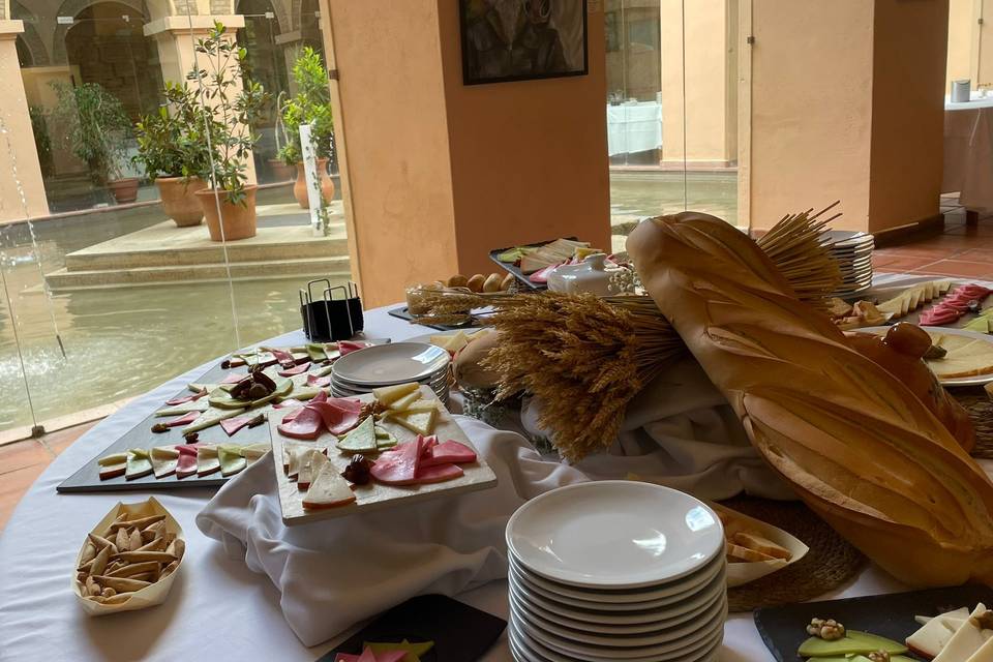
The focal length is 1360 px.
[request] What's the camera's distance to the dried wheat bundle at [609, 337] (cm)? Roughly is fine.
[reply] 169cm
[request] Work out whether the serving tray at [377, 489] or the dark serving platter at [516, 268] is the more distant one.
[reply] The dark serving platter
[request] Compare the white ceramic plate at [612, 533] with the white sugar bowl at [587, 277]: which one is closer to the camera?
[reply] The white ceramic plate
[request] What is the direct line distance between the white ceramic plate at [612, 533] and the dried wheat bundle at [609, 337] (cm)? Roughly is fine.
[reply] 37cm
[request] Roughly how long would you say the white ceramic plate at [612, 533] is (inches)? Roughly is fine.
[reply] 8in
